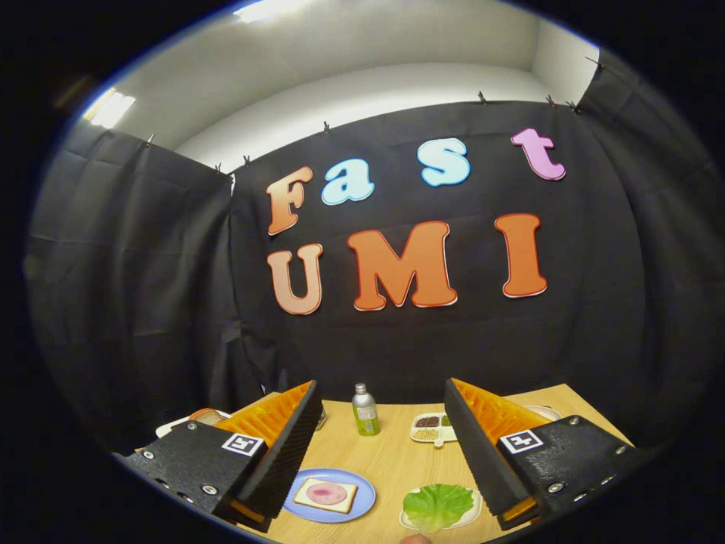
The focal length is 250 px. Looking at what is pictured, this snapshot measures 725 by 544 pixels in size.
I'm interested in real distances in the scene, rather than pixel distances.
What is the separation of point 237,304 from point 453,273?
106.0 cm

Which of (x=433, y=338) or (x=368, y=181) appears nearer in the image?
(x=433, y=338)

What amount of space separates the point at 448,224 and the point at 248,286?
38.96 inches

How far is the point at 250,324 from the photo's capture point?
1.16 meters

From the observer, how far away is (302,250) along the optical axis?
3.392 feet

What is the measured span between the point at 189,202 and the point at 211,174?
0.949ft

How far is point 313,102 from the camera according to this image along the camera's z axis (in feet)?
4.20

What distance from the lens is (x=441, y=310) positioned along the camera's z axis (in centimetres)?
78.4

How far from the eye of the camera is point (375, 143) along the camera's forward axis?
38.09 inches

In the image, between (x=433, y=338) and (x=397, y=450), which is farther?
(x=433, y=338)

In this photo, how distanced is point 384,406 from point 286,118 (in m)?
1.96

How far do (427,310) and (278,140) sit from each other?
4.806 feet

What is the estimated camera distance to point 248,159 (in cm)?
138.0

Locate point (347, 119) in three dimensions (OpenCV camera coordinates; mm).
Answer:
(-112, -1000, 1157)

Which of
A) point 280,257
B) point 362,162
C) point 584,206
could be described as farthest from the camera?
point 280,257

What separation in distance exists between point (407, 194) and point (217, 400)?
1.38m

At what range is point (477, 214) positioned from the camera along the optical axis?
767 millimetres

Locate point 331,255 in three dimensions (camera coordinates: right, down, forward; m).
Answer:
(-0.121, -0.074, 0.973)

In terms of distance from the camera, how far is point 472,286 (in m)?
0.75

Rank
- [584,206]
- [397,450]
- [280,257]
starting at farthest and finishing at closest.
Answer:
1. [280,257]
2. [584,206]
3. [397,450]

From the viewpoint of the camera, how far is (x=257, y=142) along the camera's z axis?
4.640ft

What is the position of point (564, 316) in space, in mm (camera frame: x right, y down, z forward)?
(673, 164, 616)
